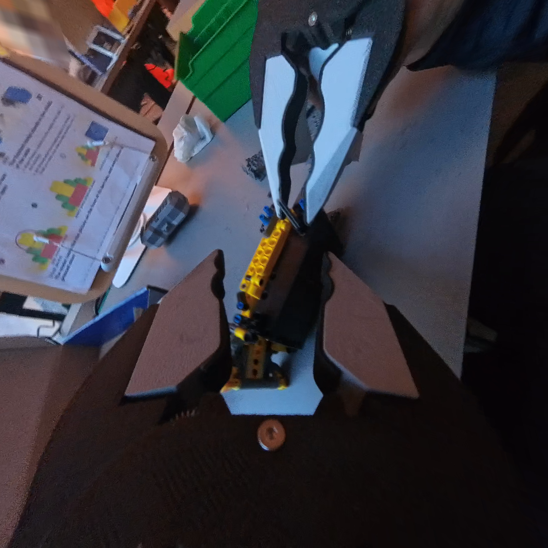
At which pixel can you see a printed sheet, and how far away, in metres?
[59,177], 0.347 metres

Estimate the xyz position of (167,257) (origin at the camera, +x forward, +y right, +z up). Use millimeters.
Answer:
(404, -187, 28)

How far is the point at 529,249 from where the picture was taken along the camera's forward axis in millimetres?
226

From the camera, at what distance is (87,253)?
352 mm

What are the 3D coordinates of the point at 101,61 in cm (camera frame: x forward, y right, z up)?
(150.8, -113.0, 139.6)

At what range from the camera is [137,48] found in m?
1.669

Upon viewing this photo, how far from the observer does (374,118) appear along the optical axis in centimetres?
26.0

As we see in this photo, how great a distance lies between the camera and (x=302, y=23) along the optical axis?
0.435 ft

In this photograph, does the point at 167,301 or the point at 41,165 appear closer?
the point at 167,301

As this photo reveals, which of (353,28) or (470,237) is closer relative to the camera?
(353,28)

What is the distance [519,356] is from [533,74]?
115.9 centimetres

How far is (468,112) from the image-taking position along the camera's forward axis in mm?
205

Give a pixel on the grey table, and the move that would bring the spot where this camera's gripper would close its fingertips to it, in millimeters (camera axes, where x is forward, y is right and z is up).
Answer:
(400,177), offset (68, 122, 77)

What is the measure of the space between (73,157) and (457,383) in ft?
1.684

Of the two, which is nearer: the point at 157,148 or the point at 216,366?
the point at 216,366

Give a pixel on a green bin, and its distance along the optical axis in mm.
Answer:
[219,59], 368 mm

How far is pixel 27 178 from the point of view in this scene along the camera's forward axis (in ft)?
1.083

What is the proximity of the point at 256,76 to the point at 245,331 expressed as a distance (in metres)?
0.177

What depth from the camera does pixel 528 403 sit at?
20.0 centimetres

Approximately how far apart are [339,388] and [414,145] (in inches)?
9.88
